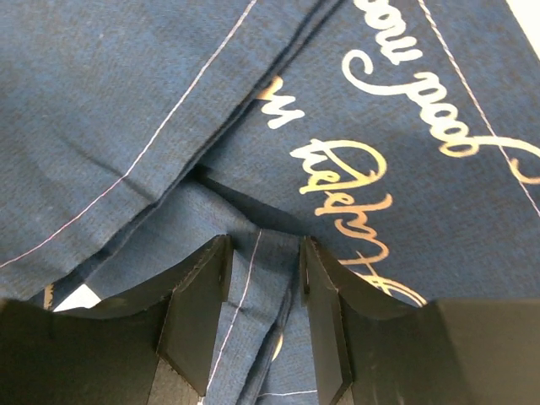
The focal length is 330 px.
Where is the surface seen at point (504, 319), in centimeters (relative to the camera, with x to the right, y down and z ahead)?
(2.2, 1.2, 3.2)

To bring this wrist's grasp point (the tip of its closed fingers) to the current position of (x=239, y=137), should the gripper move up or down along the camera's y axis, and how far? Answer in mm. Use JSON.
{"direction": "up", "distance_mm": 45}

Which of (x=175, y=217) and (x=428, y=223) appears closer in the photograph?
(x=428, y=223)

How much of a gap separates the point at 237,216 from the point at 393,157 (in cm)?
7.0

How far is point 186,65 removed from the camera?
0.431 feet

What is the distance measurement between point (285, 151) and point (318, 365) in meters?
0.079

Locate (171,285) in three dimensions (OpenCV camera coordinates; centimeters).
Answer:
(-2.8, 2.3, 8.8)

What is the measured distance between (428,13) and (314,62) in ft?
0.126

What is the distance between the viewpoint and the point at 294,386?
0.183m

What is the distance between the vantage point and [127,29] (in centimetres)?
13.6

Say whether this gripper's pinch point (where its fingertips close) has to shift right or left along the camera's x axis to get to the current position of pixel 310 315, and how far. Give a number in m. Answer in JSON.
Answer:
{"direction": "right", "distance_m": 0.018}

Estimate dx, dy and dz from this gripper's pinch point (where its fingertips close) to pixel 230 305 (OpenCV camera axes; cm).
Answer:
(-1.8, 3.5, 1.9)

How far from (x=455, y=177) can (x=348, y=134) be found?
40 millimetres

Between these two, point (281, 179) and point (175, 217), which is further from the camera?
point (175, 217)

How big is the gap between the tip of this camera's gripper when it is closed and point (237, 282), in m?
0.028

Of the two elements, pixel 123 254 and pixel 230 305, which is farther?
pixel 123 254

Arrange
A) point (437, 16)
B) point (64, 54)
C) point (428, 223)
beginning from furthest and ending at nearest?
point (64, 54), point (428, 223), point (437, 16)

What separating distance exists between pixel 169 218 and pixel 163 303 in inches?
3.87

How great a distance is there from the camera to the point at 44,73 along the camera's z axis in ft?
0.527

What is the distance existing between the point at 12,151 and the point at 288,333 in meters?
0.177

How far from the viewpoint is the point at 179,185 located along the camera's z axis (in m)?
0.155

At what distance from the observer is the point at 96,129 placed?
160 millimetres

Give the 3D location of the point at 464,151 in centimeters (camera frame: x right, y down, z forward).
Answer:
(6.3, -1.6, 11.0)

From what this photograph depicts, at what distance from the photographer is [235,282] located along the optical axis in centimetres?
16.2

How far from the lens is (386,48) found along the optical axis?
0.354ft

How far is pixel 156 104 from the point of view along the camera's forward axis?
14.2cm

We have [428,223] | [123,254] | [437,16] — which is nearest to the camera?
[437,16]
